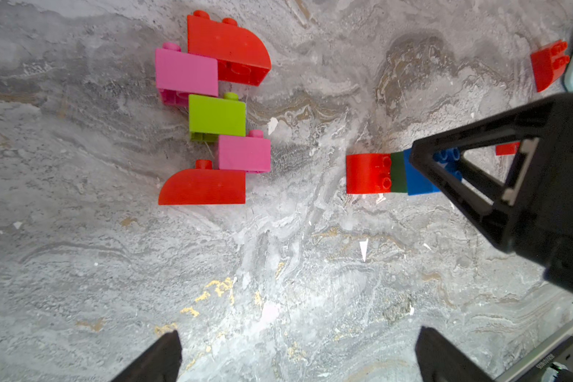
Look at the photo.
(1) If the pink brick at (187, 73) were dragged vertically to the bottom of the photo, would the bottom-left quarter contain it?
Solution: Yes.
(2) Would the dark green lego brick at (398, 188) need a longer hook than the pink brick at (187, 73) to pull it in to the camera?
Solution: Yes.
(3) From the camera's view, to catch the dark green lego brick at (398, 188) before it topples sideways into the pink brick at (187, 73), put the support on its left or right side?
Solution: Left.
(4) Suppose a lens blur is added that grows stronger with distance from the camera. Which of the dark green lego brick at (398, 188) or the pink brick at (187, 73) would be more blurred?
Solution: The dark green lego brick.
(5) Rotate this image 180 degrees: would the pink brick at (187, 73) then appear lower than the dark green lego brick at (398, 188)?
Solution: Yes.
